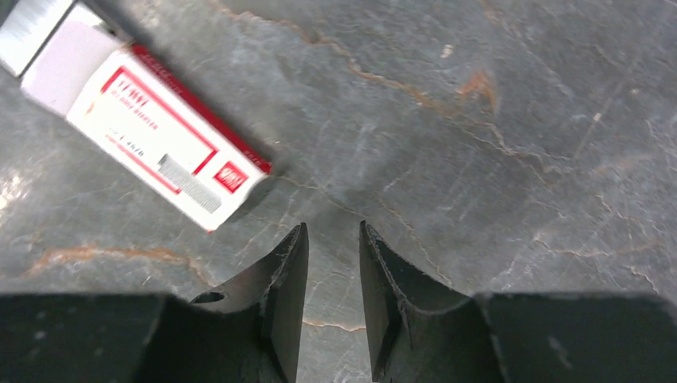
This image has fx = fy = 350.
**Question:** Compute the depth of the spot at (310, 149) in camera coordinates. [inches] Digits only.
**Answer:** 5.9

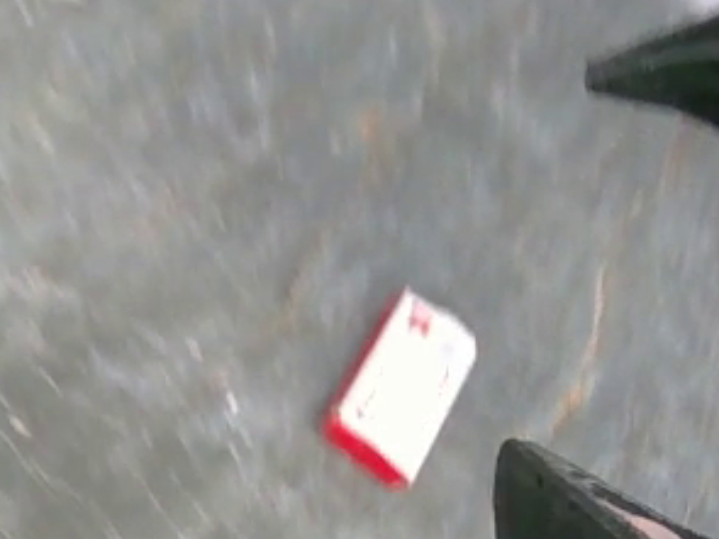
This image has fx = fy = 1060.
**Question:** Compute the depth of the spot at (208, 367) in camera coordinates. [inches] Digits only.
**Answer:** 15.2

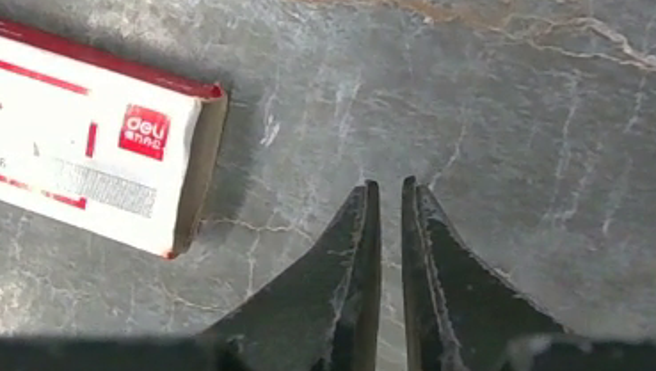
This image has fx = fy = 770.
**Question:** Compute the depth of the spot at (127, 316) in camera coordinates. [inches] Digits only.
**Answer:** 7.7

